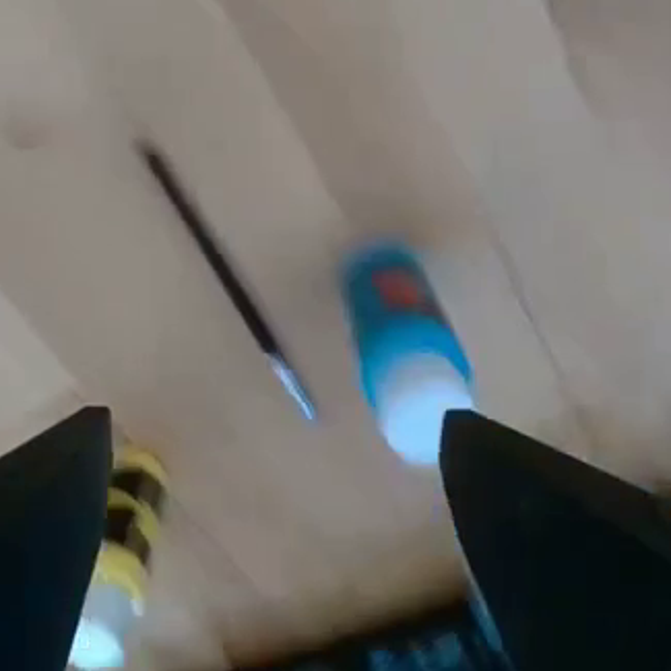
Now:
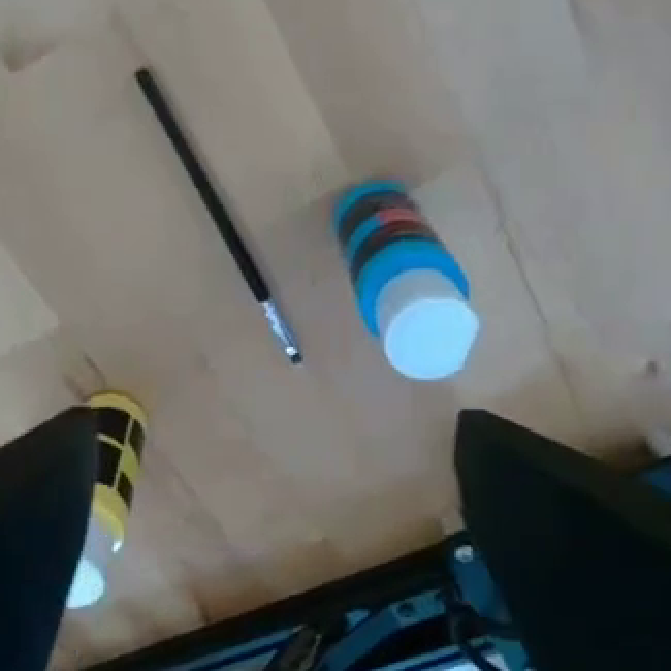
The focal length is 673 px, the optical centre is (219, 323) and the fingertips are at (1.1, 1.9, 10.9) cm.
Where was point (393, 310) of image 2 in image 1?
[389, 390]
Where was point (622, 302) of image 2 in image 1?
[638, 348]
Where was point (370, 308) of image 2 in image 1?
[370, 379]
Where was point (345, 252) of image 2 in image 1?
[350, 314]
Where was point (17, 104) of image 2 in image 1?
[25, 177]
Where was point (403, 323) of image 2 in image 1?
[399, 406]
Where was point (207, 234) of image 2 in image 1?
[214, 295]
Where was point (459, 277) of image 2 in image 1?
[457, 355]
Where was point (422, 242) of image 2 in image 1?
[420, 318]
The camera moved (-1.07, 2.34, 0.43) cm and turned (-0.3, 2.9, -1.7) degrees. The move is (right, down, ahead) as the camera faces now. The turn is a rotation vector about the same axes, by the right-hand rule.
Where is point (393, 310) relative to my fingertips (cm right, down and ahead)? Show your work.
Match in image 1: (389, 390)
Lens distortion: small
Without the rotation = (389, 390) rotated by (0.3, -2.9, 1.7) degrees = (351, 390)
Disparity in y = 390 - 310 = 80 px
Pixels from centre = 390 - 323 = 67 px
Depth = (focal length * move down - pixels from centre * move ahead) / disparity = (673 * 2.34 - 67 * 0.43) / 80 = (1574.82 - 28.81) / 80 = 1546.01 / 80 = 19.3 cm
Right of the camera = (x - centre x) * depth / focal length = (393 - 219) * 19.3 / 673 = 5.0 cm
Down from the camera = (y - centre y) * depth / focal length = (310 - 323) * 19.3 / 673 = -0.4 cm
From the fingertips = (right, down, depth) - fingertips = (5.0, -0.4, 19.3) - (1.1, 1.9, 10.9) = (3.9, -2.3, 8.4) cm
Is that point where the fingertips would close? no
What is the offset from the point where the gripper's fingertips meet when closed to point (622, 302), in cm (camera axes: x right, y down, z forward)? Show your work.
Match in image 1: (638, 348)
Lens distortion: small
Without the rotation = (638, 348) rotated by (0.3, -2.9, 1.7) degrees = (591, 355)
Disparity in y = 355 - 302 = 53 px
Pixels from centre = 355 - 323 = 32 px
Depth = (focal length * move down - pixels from centre * move ahead) / disparity = (673 * 2.34 - 32 * 0.43) / 53 = (1574.82 - 13.76) / 53 = 1561.06 / 53 = 29.5 cm
Right of the camera ~ 17.9 cm
Down from the camera ~ -0.9 cm
From the fingertips = (right, down, depth) - fingertips = (17.9, -0.9, 29.5) - (1.1, 1.9, 10.9) = (16.8, -2.8, 18.6) cm
Is that point where the fingertips would close? no
